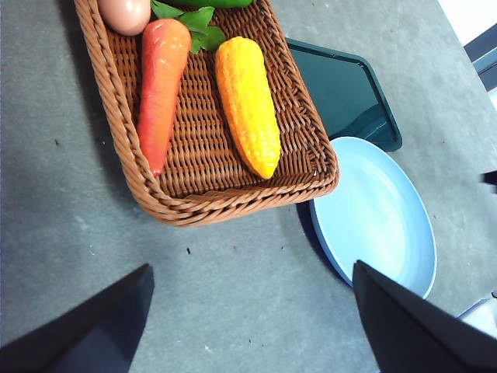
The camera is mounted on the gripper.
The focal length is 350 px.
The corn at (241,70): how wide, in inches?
Close to 1.8 inches.
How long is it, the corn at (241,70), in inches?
5.2 inches.
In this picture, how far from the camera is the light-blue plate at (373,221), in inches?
It's 17.1 inches away.
